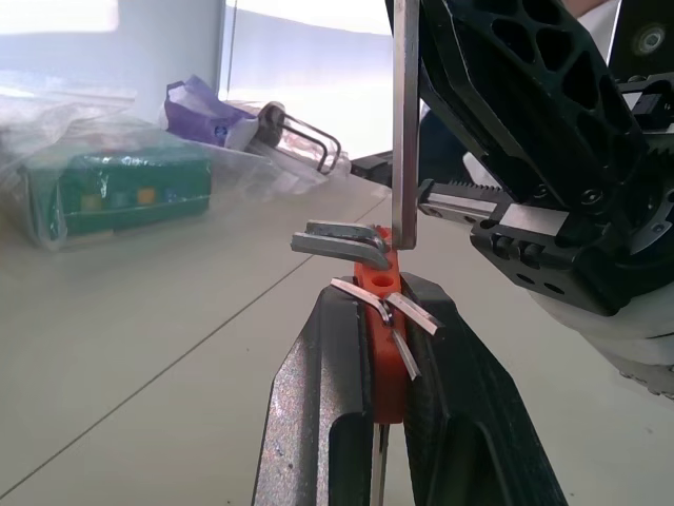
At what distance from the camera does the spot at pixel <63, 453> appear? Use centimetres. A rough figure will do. Roughly 23 cm from the viewpoint.
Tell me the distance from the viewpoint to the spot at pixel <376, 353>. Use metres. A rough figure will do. Roughly 0.07 m from the viewpoint.
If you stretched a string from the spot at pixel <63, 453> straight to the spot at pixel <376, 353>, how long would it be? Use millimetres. It's about 238 mm.
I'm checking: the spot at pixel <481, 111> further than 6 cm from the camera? Yep.
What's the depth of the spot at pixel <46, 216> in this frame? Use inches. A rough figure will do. Estimated at 15 in.
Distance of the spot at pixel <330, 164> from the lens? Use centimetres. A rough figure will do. 71 cm, roughly.
